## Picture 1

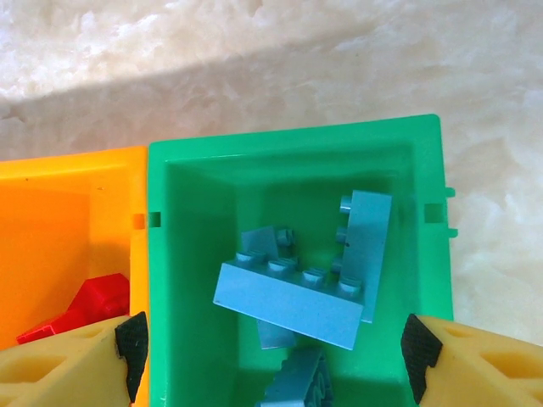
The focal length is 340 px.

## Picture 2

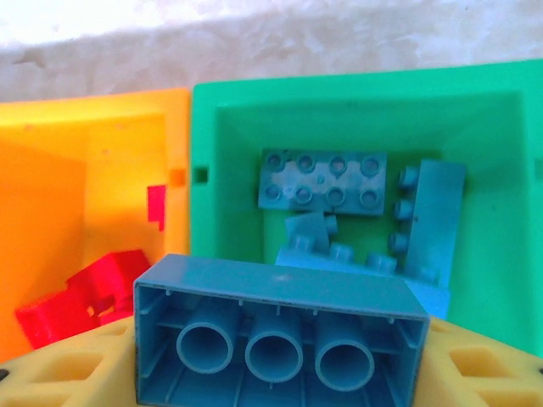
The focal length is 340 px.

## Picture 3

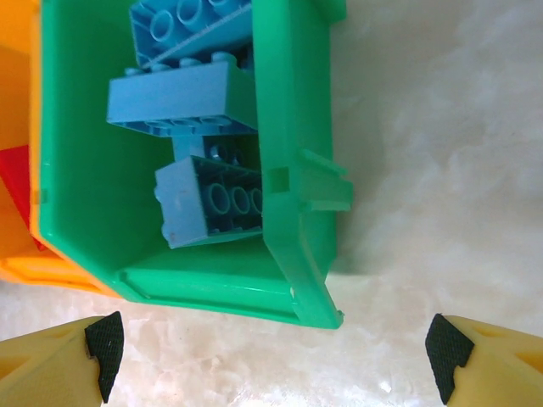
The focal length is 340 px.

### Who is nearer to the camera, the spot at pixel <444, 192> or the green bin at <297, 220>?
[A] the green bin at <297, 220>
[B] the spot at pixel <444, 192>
[A]

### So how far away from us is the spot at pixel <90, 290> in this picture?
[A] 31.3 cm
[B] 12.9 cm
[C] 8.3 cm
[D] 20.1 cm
[D]

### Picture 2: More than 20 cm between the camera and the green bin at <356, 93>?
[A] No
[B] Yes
[A]

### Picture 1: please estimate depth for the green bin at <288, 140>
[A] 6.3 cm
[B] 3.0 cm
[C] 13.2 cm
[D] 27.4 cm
[C]

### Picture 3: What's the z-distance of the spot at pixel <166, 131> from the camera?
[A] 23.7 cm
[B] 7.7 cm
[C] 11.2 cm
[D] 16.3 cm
[D]

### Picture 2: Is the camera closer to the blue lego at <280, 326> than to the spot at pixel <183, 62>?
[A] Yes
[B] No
[A]

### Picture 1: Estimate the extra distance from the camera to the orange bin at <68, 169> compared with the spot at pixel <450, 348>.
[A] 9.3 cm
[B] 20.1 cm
[A]

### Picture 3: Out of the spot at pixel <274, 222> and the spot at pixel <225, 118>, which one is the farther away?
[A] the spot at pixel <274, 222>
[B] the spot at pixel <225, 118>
[B]

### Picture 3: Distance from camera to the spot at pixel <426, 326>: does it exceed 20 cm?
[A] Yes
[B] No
[B]

